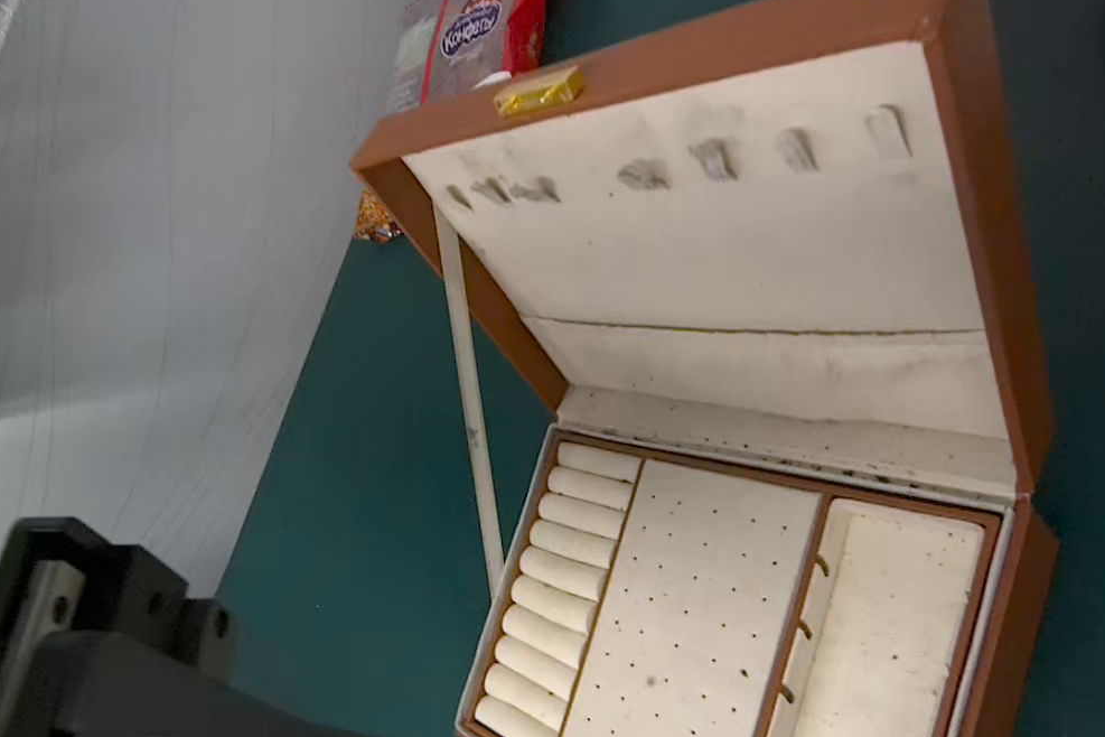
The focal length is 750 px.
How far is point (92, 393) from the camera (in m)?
0.693
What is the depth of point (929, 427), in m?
0.291
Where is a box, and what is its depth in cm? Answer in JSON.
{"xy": [738, 233], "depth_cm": 25.2}
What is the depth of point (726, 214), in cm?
24.7
